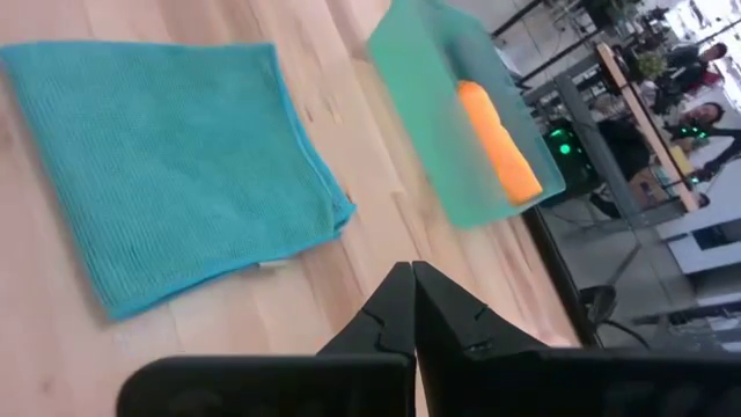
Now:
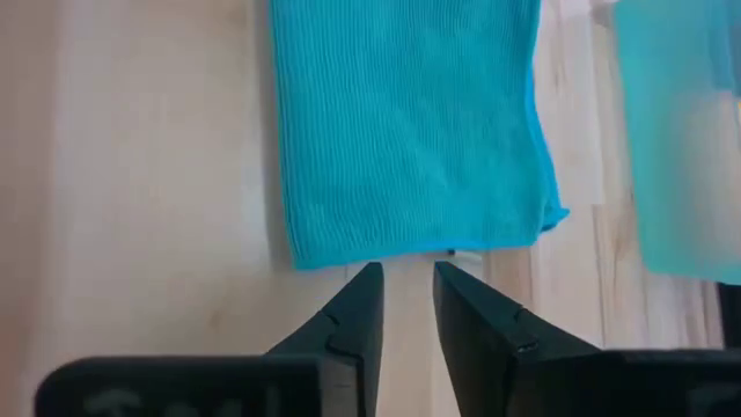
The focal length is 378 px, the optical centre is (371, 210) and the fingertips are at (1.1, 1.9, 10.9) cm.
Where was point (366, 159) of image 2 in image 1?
[154, 217]
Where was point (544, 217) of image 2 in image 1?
[334, 215]
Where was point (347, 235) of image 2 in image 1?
[149, 279]
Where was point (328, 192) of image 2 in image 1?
[124, 252]
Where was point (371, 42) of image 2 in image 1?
[135, 130]
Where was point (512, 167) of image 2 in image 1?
[296, 185]
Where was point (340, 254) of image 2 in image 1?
[145, 295]
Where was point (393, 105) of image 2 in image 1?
[170, 171]
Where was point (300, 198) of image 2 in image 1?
[99, 264]
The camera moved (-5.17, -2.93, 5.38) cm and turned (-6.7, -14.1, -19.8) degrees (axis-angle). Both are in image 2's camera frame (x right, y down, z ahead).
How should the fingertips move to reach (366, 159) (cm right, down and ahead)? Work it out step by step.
In image 1: (154, 217)
Lens distortion: small
Without the rotation = (154, 217) rotated by (6.7, 14.1, 19.8) degrees = (277, 122)
Disparity in x = 277 - 366 = -89 px
Pixels from centre = 277 - 371 = -94 px
Depth = (focal length × move right - pixels from centre × move ahead) / disparity = (378 × (-5.17) - (-94) × 5.38) / (-89) = (-1954.26 - (-505.72)) / (-89) = -1448.54 / (-89) = 16.3 cm
Right of the camera = (x - centre x) × depth / focal length = (366 - 371) × 16.3 / 378 = -0.2 cm
Down from the camera = (y - centre y) × depth / focal length = (159 - 210) × 16.3 / 378 = -2.2 cm
From the fingertips = (right, down, depth) - fingertips = (-0.2, -2.2, 16.3) - (1.1, 1.9, 10.9) = (-1.3, -4.1, 5.4) cm
Between the fingers? no
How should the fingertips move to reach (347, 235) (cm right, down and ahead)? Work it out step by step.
In image 1: (149, 279)
Lens distortion: small
Without the rotation = (149, 279) rotated by (6.7, 14.1, 19.8) degrees = (258, 174)
Disparity in x = 258 - 347 = -89 px
Pixels from centre = 258 - 371 = -113 px
Depth = (focal length × move right - pixels from centre × move ahead) / disparity = (378 × (-5.17) - (-113) × 5.38) / (-89) = (-1954.26 - (-607.94)) / (-89) = -1346.32 / (-89) = 15.1 cm
Right of the camera = (x - centre x) × depth / focal length = (347 - 371) × 15.1 / 378 = -1.0 cm
Down from the camera = (y - centre y) × depth / focal length = (235 - 210) × 15.1 / 378 = 1.0 cm
From the fingertips = (right, down, depth) - fingertips = (-1.0, 1.0, 15.1) - (1.1, 1.9, 10.9) = (-2.1, -0.9, 4.2) cm
Between the fingers? no
